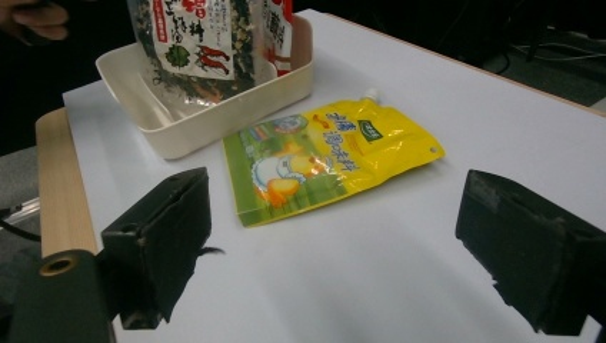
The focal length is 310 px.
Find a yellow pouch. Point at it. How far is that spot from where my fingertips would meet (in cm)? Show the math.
Where the fingertips would meet: at (327, 189), depth ~ 11.2 cm
Yellow pouch: at (328, 153), depth ~ 30.9 cm
Ahead = object depth - fingertip depth = 30.9 - 11.2 = 19.7 cm
Right of the fingertips ~ 1.6 cm
Down from the fingertips ~ -2.4 cm
Straight-line distance = sqrt(ahead**2 + right**2 + down**2) = sqrt(19.7**2 + 1.6**2 + (-2.4)**2) = 19.9 cm
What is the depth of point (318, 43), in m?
0.542
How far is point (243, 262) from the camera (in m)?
0.256
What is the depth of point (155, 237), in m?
0.065
